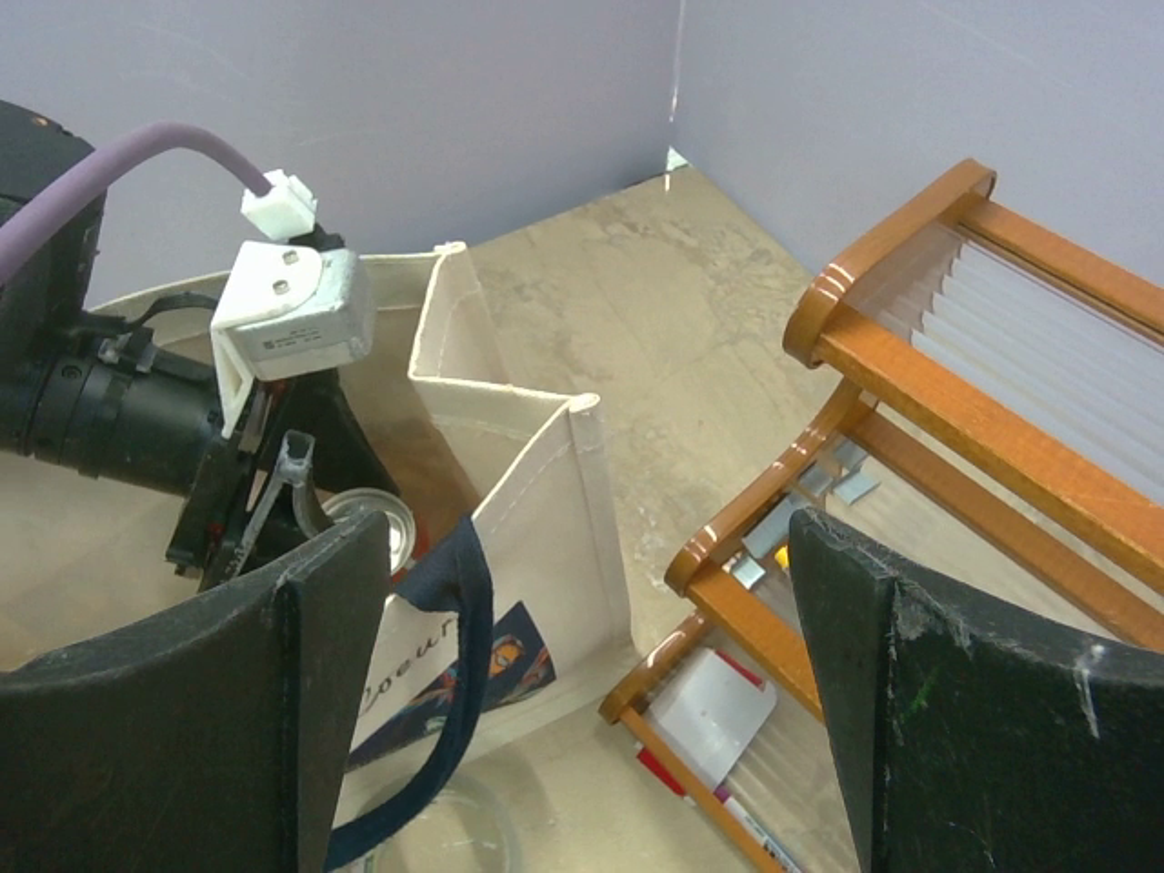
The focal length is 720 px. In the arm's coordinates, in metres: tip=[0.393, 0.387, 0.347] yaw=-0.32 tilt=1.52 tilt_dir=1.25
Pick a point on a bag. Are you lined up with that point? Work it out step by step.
Bag: at (548, 493)
Where the gripper would land if lowered straight down: (591, 804)
Offset right in the image ~ -0.016 m
Offset up in the image ~ 0.070 m
Image right, in the arm's axes = (cos(yaw), sin(yaw)) = (cos(-0.32), sin(-0.32)) = (0.949, -0.315)
Image up, in the arm's axes = (-sin(yaw), cos(yaw)) = (0.315, 0.949)
Move = offset right * image right + offset up * image up = -0.016 * (0.949, -0.315) + 0.070 * (0.315, 0.949) = (0.007, 0.071) m
Target = tip + move = (0.393, 0.387) + (0.007, 0.071) = (0.400, 0.458) m
Length of the move = sqrt(0.007**2 + 0.071**2) = 0.071 m
Lined up (within 0.02 m)? 0.071 >= 0.02, so no
